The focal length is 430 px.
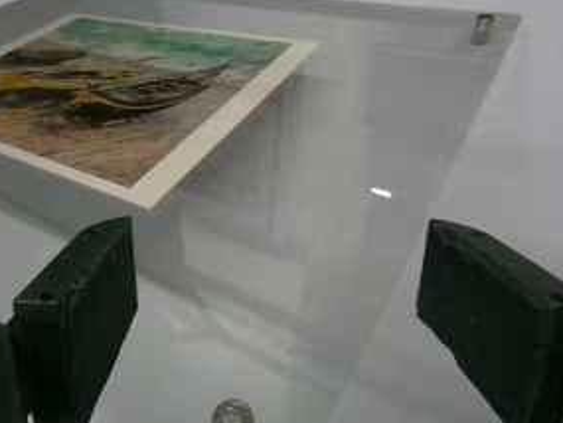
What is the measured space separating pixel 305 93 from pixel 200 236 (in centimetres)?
9.4

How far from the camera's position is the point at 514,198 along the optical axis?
17.1 centimetres

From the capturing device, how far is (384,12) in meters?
0.250

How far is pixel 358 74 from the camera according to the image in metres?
0.225

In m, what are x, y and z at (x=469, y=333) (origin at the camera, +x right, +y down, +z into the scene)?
(0.036, 0.024, 0.087)

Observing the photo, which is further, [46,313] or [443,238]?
[443,238]

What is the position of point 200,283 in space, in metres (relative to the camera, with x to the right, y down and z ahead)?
(-0.033, 0.029, 0.170)

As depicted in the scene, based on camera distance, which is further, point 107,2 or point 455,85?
point 107,2

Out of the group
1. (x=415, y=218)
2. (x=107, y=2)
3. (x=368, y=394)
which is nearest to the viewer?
(x=368, y=394)

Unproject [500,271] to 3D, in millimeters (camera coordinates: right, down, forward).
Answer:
(39, 11, 80)

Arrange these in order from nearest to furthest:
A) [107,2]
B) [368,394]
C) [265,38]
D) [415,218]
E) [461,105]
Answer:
[368,394] < [415,218] < [461,105] < [265,38] < [107,2]

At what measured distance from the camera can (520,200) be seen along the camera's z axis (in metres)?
0.170

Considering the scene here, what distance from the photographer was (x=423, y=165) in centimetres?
18.6

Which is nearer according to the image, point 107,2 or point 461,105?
point 461,105

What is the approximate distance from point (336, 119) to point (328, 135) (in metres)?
0.010

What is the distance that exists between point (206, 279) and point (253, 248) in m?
0.023

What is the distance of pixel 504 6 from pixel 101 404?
0.265m

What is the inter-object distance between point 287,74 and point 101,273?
18.5 centimetres

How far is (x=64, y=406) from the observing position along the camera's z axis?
0.201ft

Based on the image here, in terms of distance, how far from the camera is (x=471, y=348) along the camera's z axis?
8.7cm

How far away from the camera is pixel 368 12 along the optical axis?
0.253 m

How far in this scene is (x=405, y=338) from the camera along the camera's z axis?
14.7cm

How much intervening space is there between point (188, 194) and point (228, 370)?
8.4cm
